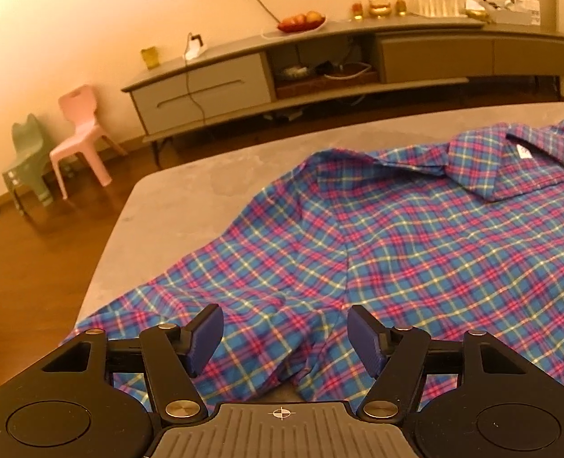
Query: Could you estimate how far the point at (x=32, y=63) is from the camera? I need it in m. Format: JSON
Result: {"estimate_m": 1.45}
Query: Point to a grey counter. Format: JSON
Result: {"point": [207, 168]}
